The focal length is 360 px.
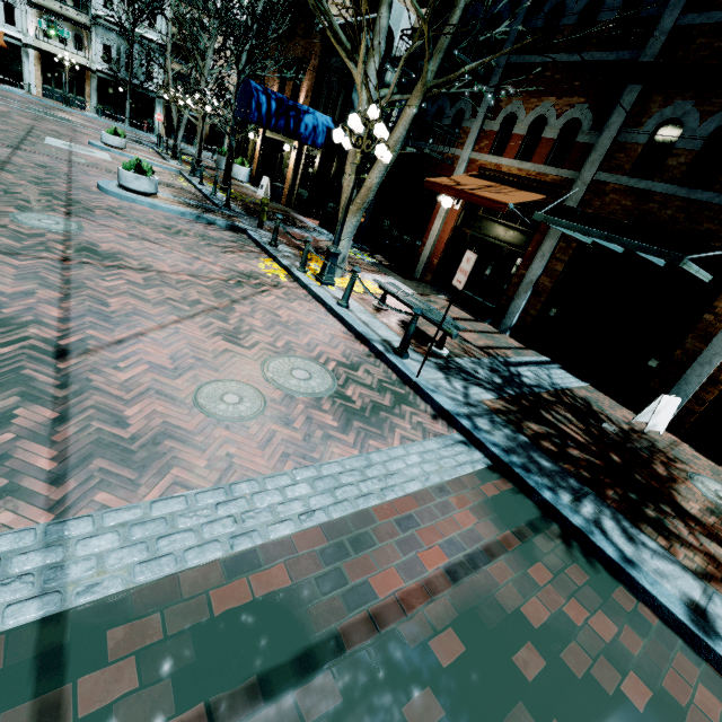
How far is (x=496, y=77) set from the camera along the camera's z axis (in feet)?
34.7

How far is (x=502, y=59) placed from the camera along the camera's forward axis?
34.3 feet

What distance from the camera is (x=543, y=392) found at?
7.02 meters

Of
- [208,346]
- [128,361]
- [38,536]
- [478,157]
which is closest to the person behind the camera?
[38,536]

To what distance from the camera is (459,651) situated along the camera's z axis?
243 cm

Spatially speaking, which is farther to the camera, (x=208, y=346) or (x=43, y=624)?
(x=208, y=346)

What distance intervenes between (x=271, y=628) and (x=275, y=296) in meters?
5.95

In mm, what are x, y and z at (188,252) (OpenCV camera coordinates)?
(-3757, -2377, 7883)

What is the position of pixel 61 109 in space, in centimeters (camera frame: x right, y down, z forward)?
(-2253, -1888, 2716)

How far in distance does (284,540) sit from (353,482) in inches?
36.4

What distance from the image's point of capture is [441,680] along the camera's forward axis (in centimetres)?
224

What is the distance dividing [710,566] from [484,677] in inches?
134

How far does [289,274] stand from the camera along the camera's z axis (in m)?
8.75

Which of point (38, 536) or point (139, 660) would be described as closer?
point (139, 660)

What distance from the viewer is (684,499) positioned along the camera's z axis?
5074 millimetres

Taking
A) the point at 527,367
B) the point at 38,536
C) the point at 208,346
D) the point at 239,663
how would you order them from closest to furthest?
1. the point at 239,663
2. the point at 38,536
3. the point at 208,346
4. the point at 527,367

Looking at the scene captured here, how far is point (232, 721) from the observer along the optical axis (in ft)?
5.88

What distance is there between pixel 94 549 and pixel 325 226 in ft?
51.7

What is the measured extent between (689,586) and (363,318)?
5794 mm

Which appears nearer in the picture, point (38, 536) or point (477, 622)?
point (38, 536)

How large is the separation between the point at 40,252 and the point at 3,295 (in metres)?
1.72

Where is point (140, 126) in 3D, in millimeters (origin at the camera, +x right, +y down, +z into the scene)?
(-21020, -22310, 34406)

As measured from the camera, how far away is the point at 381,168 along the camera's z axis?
8.20 meters
